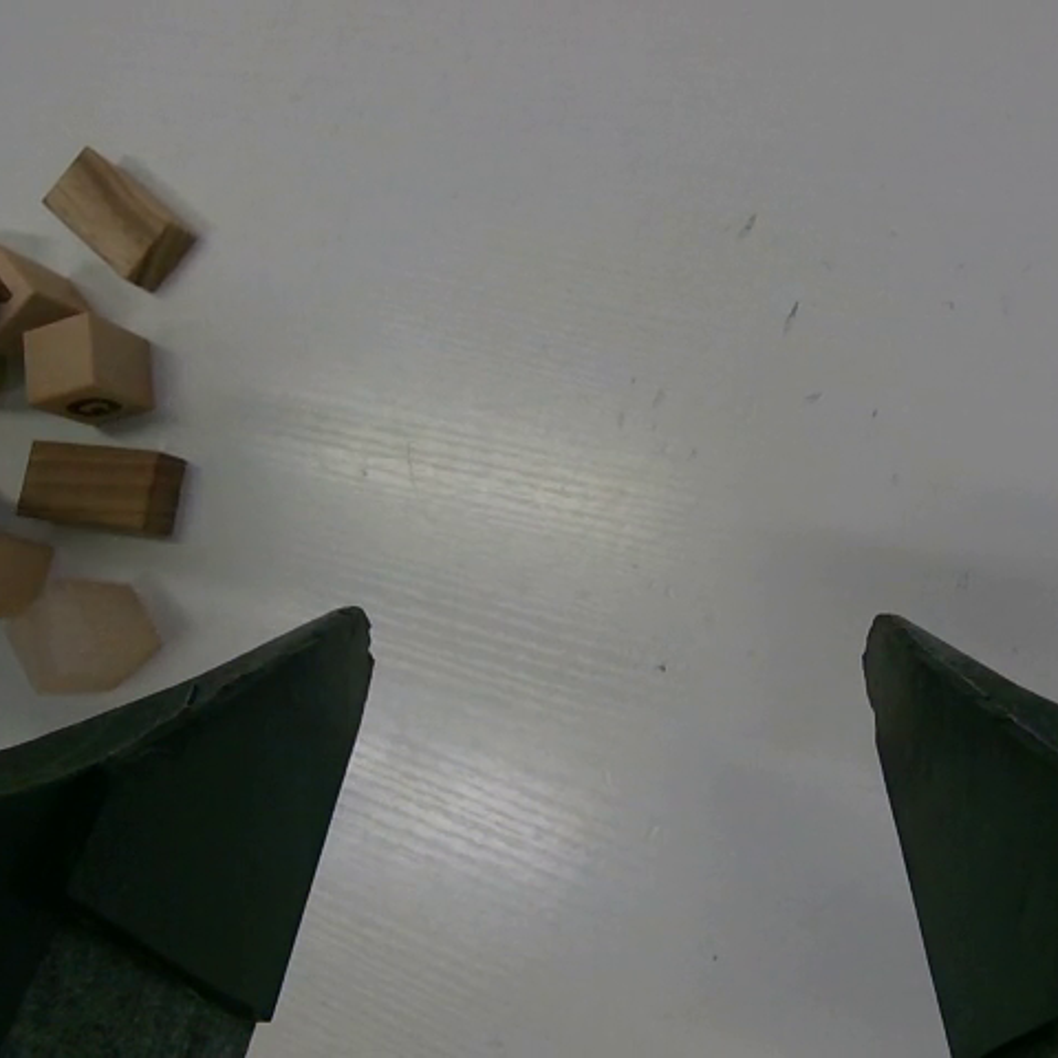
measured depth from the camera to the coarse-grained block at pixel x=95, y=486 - 31.8 cm
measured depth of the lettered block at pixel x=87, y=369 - 31.1 cm
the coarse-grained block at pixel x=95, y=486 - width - 3.1 cm
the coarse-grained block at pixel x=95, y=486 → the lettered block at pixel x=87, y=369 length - 4.3 cm
